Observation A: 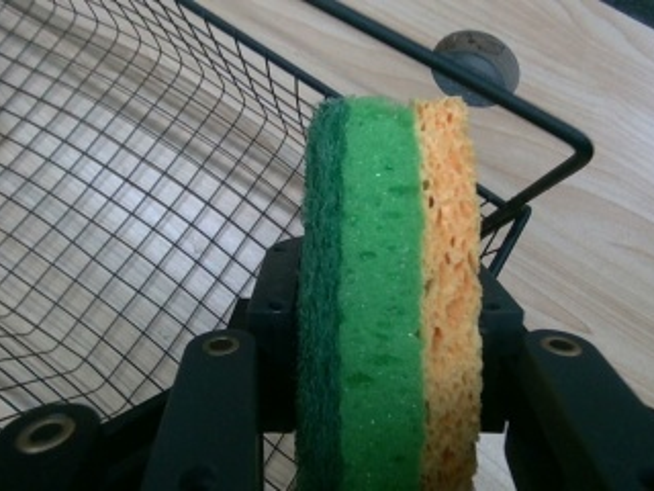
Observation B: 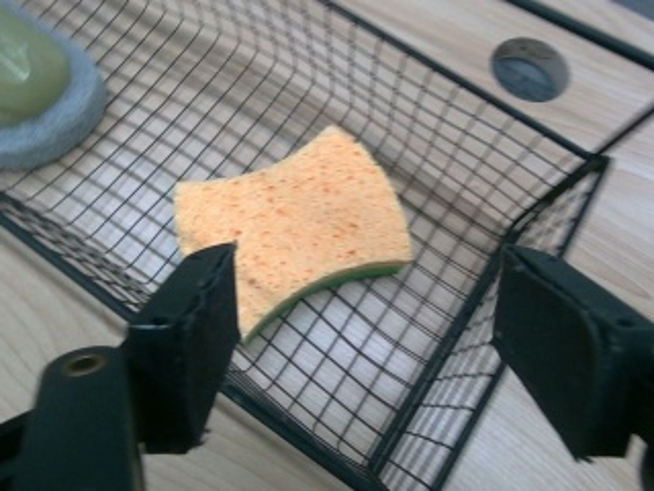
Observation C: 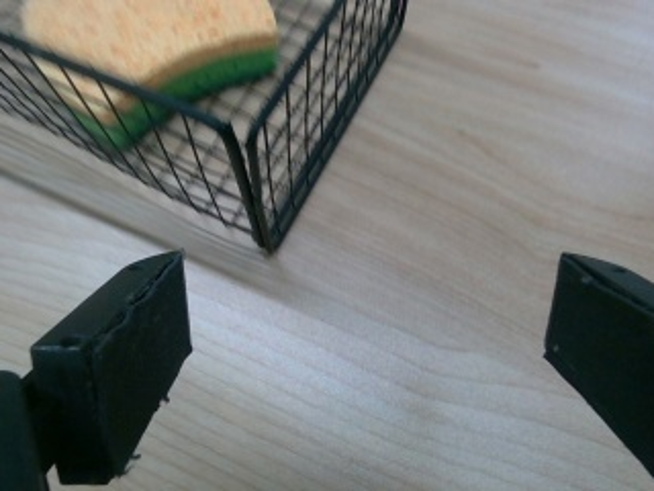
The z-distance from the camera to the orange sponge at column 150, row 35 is 18.5 centimeters.
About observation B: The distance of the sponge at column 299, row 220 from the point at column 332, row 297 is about 4.4 centimeters.
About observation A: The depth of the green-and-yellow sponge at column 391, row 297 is 6.3 centimeters.
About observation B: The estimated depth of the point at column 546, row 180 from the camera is 24.4 centimeters.
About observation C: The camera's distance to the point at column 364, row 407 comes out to 15.6 centimeters.
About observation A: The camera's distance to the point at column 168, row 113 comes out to 22.5 centimeters.
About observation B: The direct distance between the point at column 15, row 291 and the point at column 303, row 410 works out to 15.1 centimeters.
